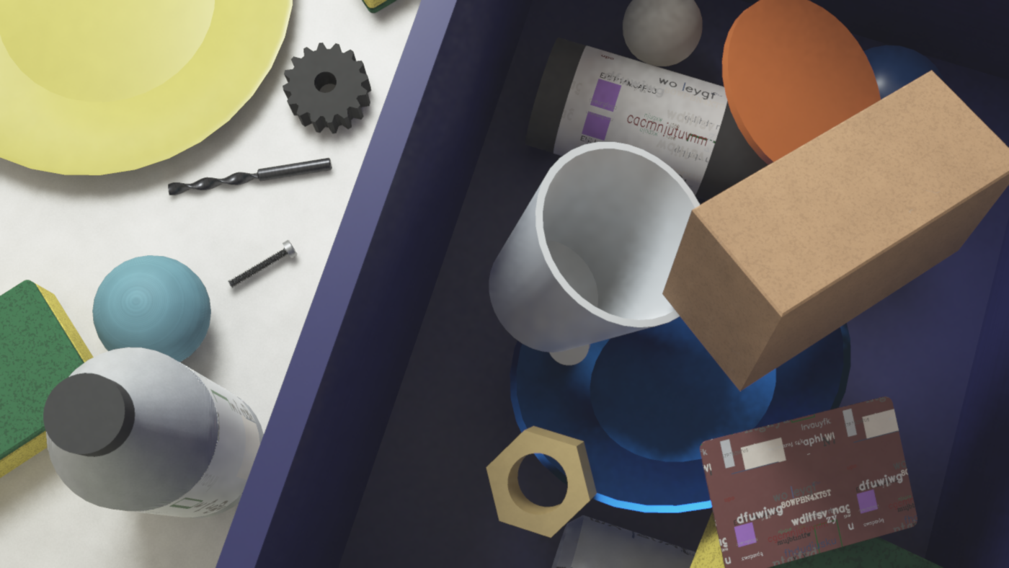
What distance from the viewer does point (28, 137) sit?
652 millimetres

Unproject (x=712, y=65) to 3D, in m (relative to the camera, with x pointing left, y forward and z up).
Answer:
(-0.112, 0.672, 0.118)

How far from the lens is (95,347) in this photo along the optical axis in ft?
2.106

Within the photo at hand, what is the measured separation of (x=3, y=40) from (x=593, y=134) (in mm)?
327

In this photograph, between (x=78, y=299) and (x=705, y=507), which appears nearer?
(x=705, y=507)

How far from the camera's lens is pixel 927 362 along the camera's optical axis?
63.8 cm

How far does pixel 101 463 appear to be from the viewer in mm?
478

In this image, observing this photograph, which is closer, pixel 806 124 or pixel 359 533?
pixel 806 124

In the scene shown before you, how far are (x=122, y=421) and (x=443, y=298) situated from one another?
0.222 m

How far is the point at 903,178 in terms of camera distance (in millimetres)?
446

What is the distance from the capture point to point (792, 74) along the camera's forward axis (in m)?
0.581

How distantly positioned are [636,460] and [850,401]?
0.493ft

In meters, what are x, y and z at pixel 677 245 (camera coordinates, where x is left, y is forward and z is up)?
(-0.073, 0.522, 0.016)

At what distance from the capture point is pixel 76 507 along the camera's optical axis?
62.5 centimetres

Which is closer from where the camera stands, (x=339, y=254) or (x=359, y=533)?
(x=339, y=254)

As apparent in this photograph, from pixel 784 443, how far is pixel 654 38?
8.67 inches

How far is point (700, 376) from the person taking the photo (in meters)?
0.561
